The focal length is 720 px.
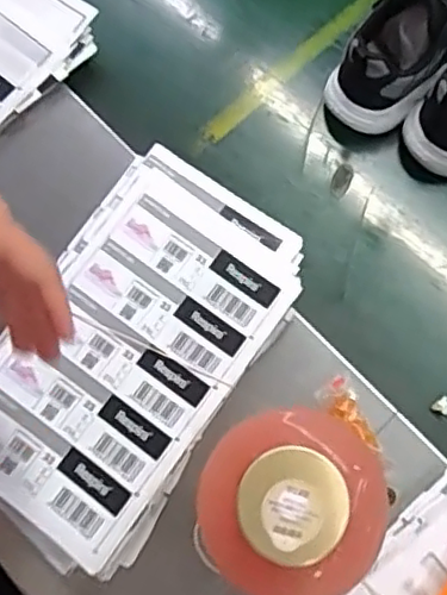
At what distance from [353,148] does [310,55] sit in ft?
0.341

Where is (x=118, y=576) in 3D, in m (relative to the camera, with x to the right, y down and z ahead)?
(-0.070, 0.188, 0.513)

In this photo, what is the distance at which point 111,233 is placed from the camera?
54.1cm

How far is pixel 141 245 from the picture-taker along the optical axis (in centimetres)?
53.9

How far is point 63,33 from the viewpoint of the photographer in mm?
612

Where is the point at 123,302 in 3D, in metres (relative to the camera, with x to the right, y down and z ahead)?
(-0.072, 0.003, 0.531)

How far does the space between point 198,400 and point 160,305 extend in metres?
0.074

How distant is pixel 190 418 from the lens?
0.511m

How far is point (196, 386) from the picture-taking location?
20.26 inches

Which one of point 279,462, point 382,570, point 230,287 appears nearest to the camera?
point 279,462

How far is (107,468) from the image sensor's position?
1.658 ft

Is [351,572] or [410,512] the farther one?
[410,512]

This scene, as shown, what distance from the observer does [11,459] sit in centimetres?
50.8

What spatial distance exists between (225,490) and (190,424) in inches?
4.54

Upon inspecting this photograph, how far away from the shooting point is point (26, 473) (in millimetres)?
507

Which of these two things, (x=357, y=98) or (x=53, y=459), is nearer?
(x=53, y=459)

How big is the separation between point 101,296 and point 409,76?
291mm

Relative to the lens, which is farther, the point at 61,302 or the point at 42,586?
the point at 42,586

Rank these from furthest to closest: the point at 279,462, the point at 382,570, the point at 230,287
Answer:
the point at 230,287
the point at 382,570
the point at 279,462

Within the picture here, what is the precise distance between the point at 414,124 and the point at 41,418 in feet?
1.202

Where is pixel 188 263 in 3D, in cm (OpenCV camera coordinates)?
(-2.5, -2.6, 53.6)

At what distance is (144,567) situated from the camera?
1.690 ft

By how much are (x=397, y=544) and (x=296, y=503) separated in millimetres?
158
